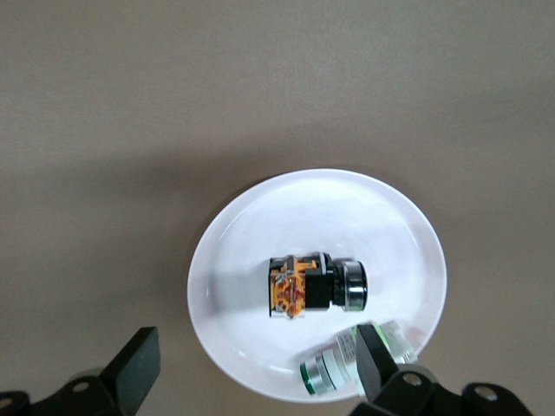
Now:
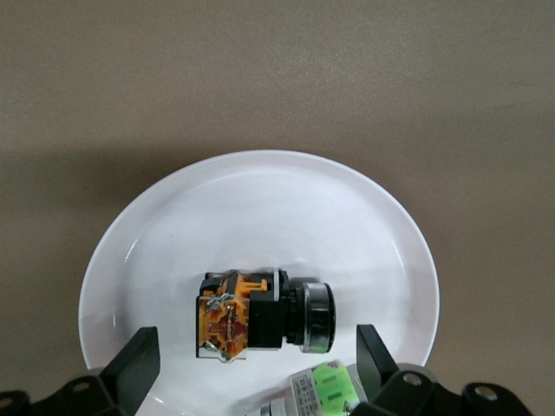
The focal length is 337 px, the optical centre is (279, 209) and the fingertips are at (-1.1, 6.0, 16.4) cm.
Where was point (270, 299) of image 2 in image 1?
[319, 273]
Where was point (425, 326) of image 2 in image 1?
[436, 289]
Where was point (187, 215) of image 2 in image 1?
[255, 217]
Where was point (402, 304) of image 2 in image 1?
[418, 274]
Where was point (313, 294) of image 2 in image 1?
[350, 269]
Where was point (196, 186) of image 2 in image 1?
[260, 197]
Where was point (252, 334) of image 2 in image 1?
[308, 299]
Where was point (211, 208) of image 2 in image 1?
[272, 211]
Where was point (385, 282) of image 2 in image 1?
[404, 258]
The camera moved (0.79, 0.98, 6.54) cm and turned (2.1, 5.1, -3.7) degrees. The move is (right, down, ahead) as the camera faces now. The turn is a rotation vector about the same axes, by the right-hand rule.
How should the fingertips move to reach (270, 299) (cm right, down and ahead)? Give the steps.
Same point in image 1: (319, 273)
Lens distortion: small
Corrected for the turn = (319, 273) rotated by (-2.1, -5.1, 3.7) degrees = (284, 287)
Shift in x = 284 - 270 = 14 px
Pixels from centre = 284 - 279 = 5 px
Depth = (focal length × move right - pixels from centre × move ahead) / shift = (337 × 0.79 - 5 × 6.54) / 14 = (266.23 - 32.7) / 14 = 233.53 / 14 = 16.7 cm
Right of the camera = (x - centre x) × depth / focal length = (270 - 279) × 16.7 / 337 = -0.4 cm
Down from the camera = (y - centre y) × depth / focal length = (299 - 209) × 16.7 / 337 = 4.5 cm
Offset = (right, down, depth) - fingertips = (-0.4, 4.5, 16.7) - (-1.1, 6.0, 16.4) = (0.7, -1.5, 0.3) cm
Would the fingertips close on that exact spot? maybe
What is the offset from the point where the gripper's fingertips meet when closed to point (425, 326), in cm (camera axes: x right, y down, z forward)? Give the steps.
Same point in image 1: (436, 289)
Lens distortion: small
Corrected for the turn = (436, 289) rotated by (-2.1, -5.1, 3.7) degrees = (397, 308)
Shift in x = 397 - 425 = -28 px
Pixels from centre = 397 - 279 = 118 px
Depth = (focal length × move right - pixels from centre × move ahead) / shift = (337 × 0.79 - 118 × 6.54) / (-28) = (266.23 - 771.72) / (-28) = -505.49 / (-28) = 18.1 cm
Right of the camera = (x - centre x) × depth / focal length = (425 - 279) × 18.1 / 337 = 7.8 cm
Down from the camera = (y - centre y) × depth / focal length = (326 - 209) × 18.1 / 337 = 6.3 cm
Offset = (right, down, depth) - fingertips = (7.8, 6.3, 18.1) - (-1.1, 6.0, 16.4) = (8.9, 0.3, 1.7) cm
Would the fingertips close on that exact spot? no
